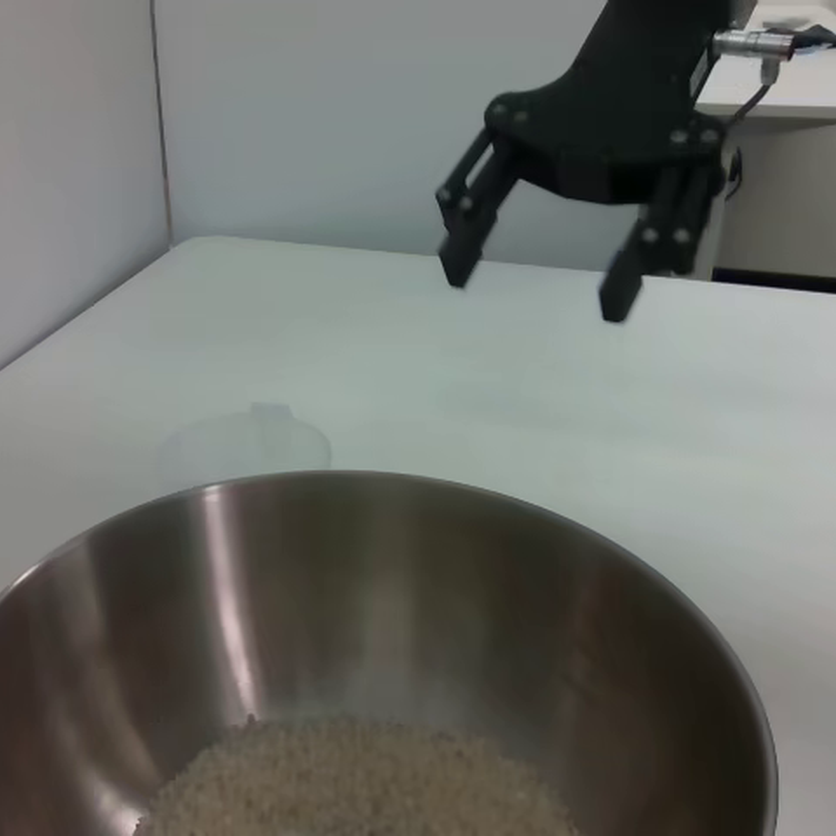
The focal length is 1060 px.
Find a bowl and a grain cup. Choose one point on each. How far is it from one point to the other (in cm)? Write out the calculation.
Bowl: at (352, 575), depth: about 39.6 cm
Grain cup: at (251, 444), depth: about 58.3 cm
Difference across the image: about 6.5 cm
Depth difference = 58.3 - 39.6 = 18.7 cm
Distance = sqrt(difference across the image^2 + depth difference^2) = sqrt(6.5^2 + 18.7^2) = 19.8 cm
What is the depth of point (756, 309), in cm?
73.5
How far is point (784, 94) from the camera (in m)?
1.524
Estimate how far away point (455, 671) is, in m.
0.383
